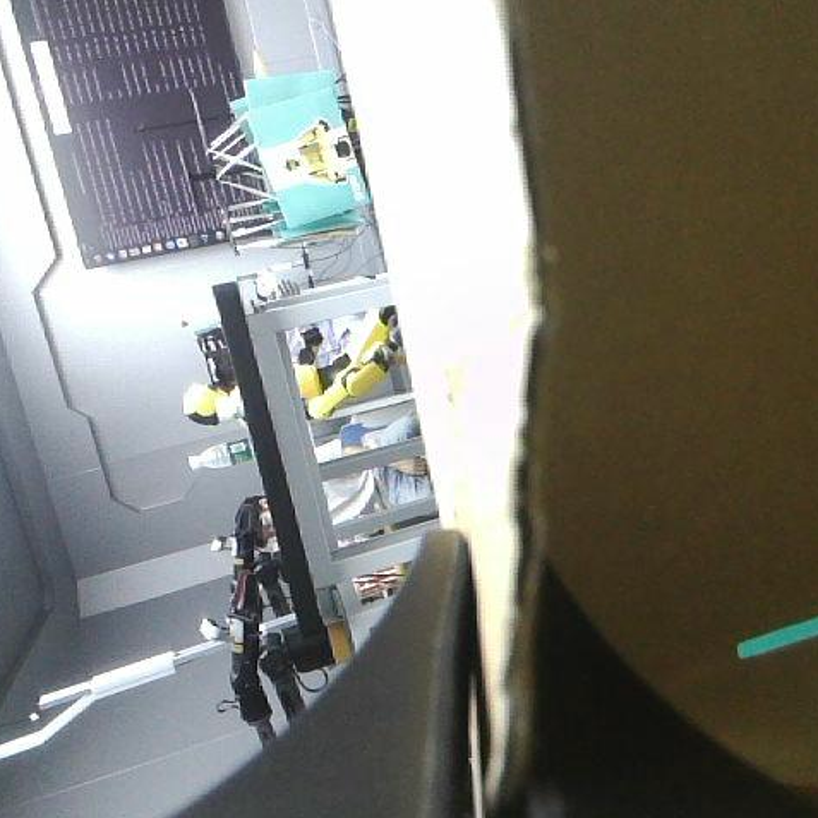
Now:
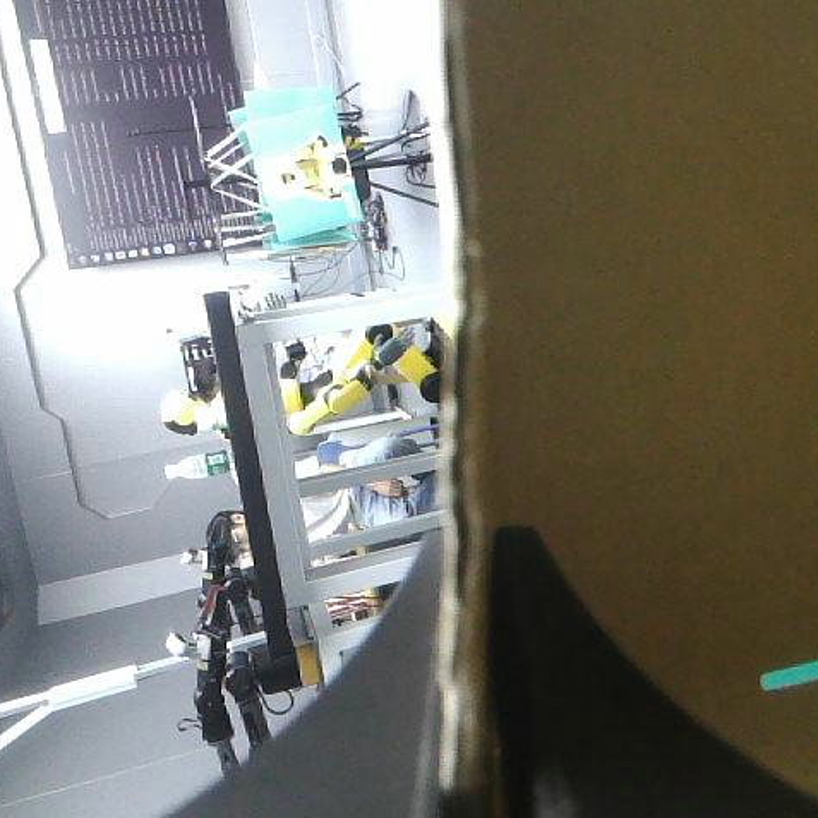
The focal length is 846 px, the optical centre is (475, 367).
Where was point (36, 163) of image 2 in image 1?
[45, 165]
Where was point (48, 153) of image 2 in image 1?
[57, 154]
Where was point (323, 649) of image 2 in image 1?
[353, 626]
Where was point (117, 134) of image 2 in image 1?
[122, 131]
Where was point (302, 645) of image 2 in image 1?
[333, 624]
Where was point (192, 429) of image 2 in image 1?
[214, 419]
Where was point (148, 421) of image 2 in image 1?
[171, 414]
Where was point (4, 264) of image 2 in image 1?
[21, 267]
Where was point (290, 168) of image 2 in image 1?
[294, 155]
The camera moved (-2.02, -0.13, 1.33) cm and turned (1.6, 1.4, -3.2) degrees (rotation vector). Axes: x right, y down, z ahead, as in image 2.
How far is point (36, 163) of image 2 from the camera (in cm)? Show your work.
Match in image 1: (45, 165)
Lens distortion: small
Corrected for the turn = (45, 165) rotated by (-1.6, -1.4, 3.2) degrees = (33, 163)
Parallax in x = 33 − 36 = -3 px, too small to triangulate
Estimated depth ≈ 474.0 cm
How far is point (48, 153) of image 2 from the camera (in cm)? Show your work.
Match in image 1: (57, 154)
Lens distortion: small
Corrected for the turn = (57, 154) rotated by (-1.6, -1.4, 3.2) degrees = (46, 153)
Parallax in x = 46 − 48 = -2 px, too small to triangulate
Estimated depth ≈ 474.3 cm
